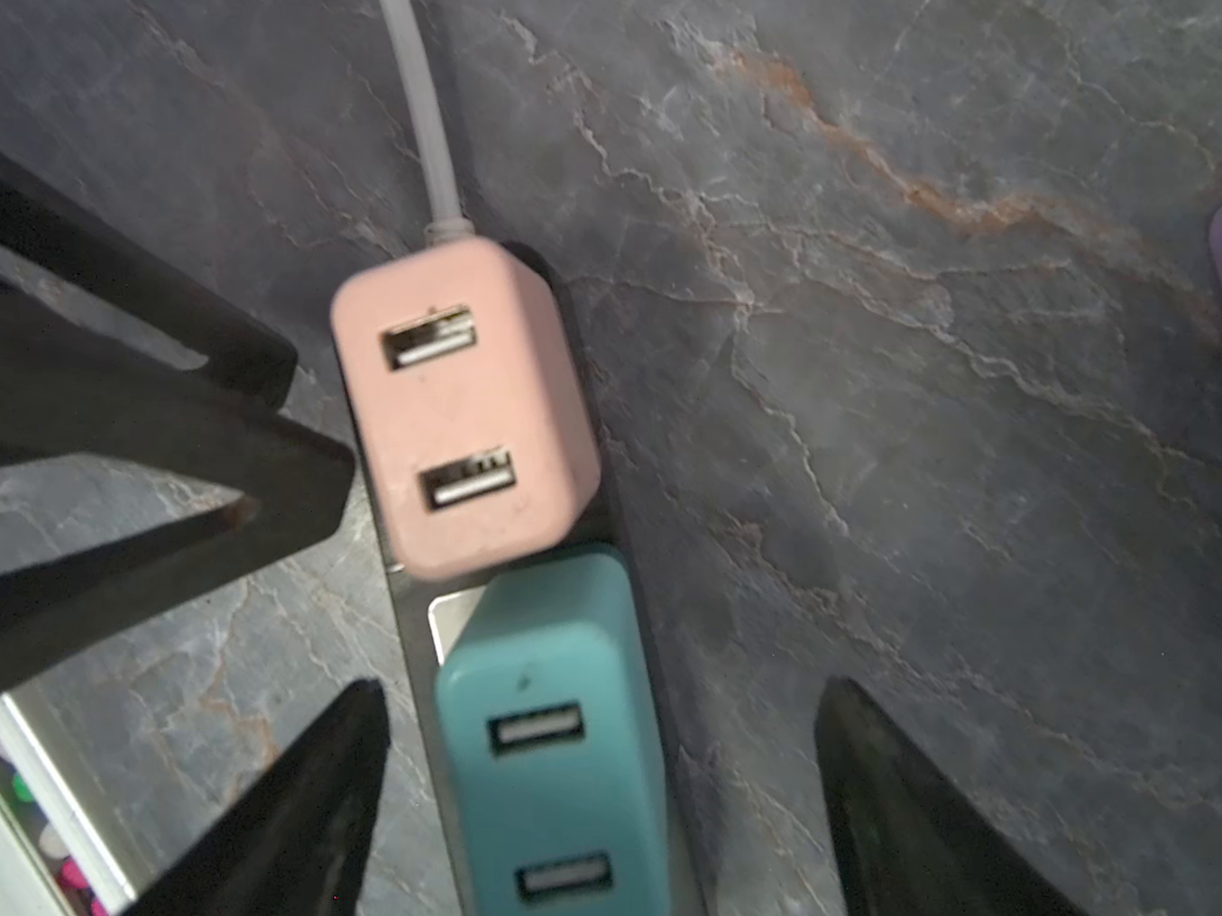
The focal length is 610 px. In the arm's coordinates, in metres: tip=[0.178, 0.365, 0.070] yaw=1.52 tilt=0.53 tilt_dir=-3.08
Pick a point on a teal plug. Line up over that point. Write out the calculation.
Teal plug: at (548, 747)
Where the gripper would land: (592, 716)
Error right in the image ≈ -0.005 m
Error up in the image ≈ 0.004 m
Image right, in the arm's axes = (cos(yaw), sin(yaw)) = (cos(1.52), sin(1.52)) = (0.051, 0.999)
Image up, in the arm's axes = (-sin(yaw), cos(yaw)) = (-0.999, 0.051)
Move = error right * image right + error up * image up = -0.005 * (0.051, 0.999) + 0.004 * (-0.999, 0.051) = (-0.004, -0.005) m
Target = tip + move = (0.178, 0.365) + (-0.004, -0.005) = (0.174, 0.360) m
Distance to move = sqrt((-0.004)^2 + (-0.005)^2) = 0.006 m
Already lined up (within 0.02 m)? 0.006 < 0.02, so yes
